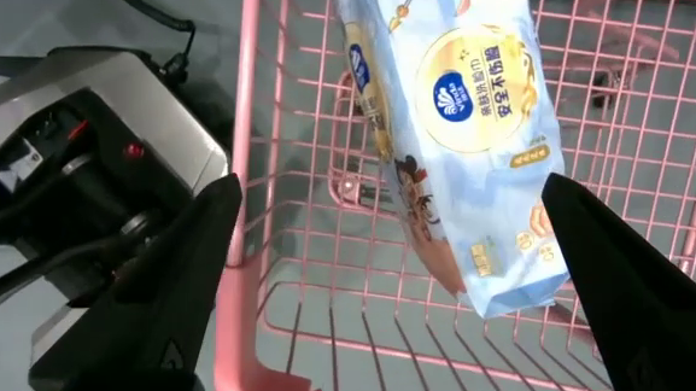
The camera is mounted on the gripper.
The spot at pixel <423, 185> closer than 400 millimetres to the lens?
yes

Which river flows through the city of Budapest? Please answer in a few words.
The Danube

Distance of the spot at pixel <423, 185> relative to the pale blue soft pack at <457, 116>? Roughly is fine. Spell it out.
forty-one millimetres

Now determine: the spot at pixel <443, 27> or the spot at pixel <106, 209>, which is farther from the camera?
the spot at pixel <106, 209>

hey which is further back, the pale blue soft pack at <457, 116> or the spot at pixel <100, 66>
the spot at pixel <100, 66>

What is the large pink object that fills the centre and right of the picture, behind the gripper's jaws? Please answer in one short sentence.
It is a wire basket with a pink frame.

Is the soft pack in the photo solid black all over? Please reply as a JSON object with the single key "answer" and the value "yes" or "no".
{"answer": "no"}

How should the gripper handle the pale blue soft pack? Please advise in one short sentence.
It should grip the pack gently across its sides to avoid crushing or tearing the soft wrapping.

